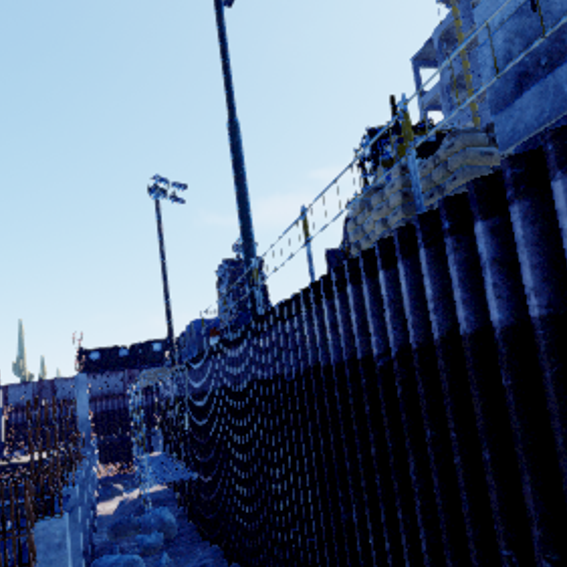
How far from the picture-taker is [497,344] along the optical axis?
513 centimetres

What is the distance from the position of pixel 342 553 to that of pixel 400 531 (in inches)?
96.6

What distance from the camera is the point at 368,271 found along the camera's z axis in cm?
757

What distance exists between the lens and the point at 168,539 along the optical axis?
25.4m

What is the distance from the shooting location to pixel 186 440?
26608mm

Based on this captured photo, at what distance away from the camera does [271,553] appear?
13.5m

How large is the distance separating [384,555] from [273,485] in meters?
5.12

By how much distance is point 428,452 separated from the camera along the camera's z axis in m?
6.42

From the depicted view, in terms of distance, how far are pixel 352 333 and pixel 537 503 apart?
12.5ft

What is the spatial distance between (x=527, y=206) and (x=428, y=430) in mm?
2664

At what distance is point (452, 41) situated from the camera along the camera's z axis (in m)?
51.7

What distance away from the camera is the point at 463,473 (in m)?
5.83

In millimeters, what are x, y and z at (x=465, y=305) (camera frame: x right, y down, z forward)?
(1606, 191, 5575)

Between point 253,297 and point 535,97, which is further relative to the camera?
point 253,297

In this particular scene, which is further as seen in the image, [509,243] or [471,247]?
[471,247]

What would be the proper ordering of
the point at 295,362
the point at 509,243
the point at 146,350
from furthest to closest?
1. the point at 146,350
2. the point at 295,362
3. the point at 509,243

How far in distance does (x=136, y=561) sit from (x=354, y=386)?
1511cm

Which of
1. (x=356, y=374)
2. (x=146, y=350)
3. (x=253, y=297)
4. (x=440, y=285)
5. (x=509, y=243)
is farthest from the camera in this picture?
(x=146, y=350)

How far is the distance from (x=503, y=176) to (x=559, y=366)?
148cm

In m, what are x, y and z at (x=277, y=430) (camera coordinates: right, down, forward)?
(-0.07, 2.82, 12.45)

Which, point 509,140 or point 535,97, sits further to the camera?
point 509,140

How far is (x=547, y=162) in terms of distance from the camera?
4.37 metres

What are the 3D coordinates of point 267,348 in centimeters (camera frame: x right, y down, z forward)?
(-27, 126, 1270)
